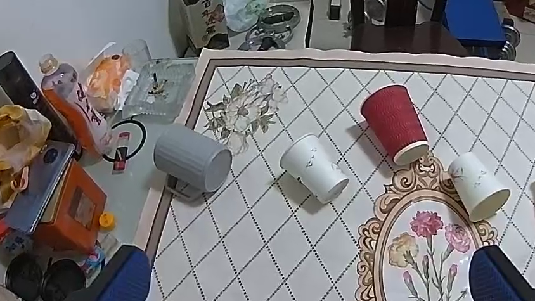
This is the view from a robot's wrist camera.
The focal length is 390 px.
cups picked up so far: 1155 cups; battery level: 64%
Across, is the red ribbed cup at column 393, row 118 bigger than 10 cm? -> Nope.
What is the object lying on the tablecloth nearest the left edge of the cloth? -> It's a grey mug lying on its side.
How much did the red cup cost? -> I can't tell the red cup's price from a photo.
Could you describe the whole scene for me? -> Several cups are tipped over on a table covered with a pale, diamond-patterned cloth decorated with flowers. To the left is a cluttered surface with a bottle, a glass tray, plastic bags and an orange box. Dark gripper fingers show at the lower corners, and there is a dark wooden piece of furniture in the background.
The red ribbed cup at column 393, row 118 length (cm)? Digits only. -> 12.8
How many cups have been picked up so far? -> So far, 1155 cups have been picked up.
